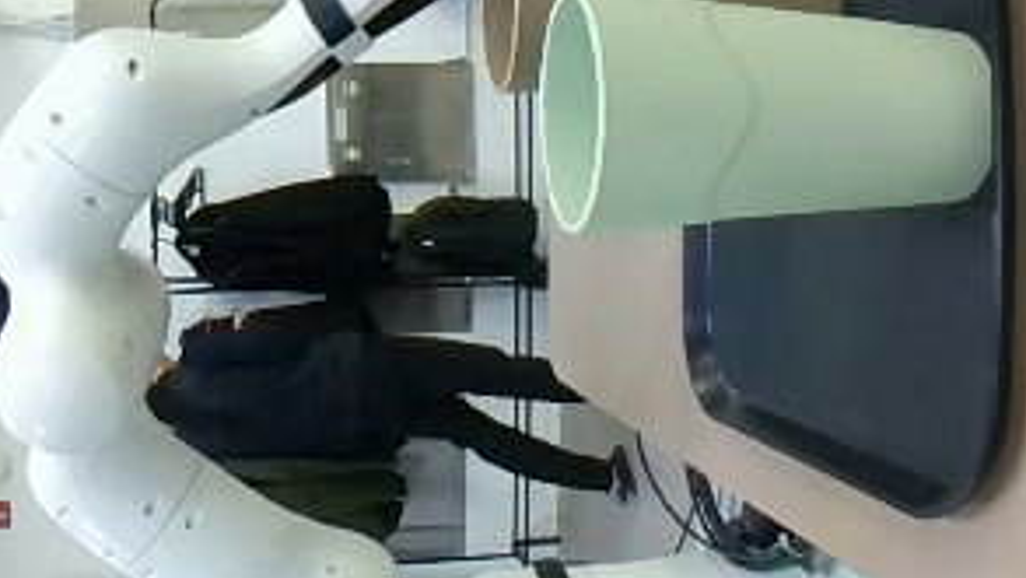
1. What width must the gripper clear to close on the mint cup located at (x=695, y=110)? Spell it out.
Seventy millimetres
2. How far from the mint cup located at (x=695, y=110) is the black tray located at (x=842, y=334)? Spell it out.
Two hundred eleven millimetres
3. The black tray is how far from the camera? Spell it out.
Five hundred fifty-four millimetres
